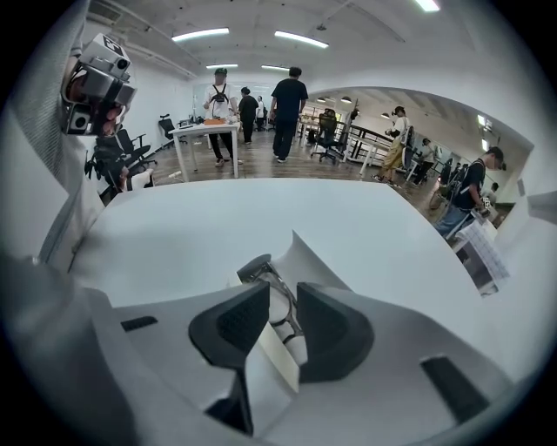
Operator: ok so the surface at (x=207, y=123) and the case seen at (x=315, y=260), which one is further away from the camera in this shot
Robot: The surface at (x=207, y=123).
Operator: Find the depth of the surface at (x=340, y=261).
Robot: 197 millimeters.
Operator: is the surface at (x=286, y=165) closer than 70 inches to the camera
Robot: No.
